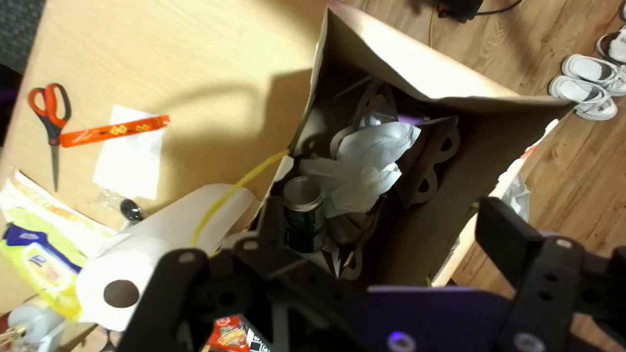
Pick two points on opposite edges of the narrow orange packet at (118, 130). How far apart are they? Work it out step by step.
True size ≈ 21.9 cm
Endpoints: (59, 141), (169, 121)
Apparent size = √((169 − 59)² + (141 − 121)²) = 112 px
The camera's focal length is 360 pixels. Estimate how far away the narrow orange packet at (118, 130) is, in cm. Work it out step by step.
Depth = focal length × true size / apparent size = 360 × 21.9 / 112 = 70.4 cm
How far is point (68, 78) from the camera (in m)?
0.661
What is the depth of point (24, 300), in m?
0.760
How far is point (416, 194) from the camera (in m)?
0.468
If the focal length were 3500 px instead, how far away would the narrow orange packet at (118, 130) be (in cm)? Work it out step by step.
Depth = focal length × true size / apparent size = 3500 × 21.9 / 112 = 684.4 cm
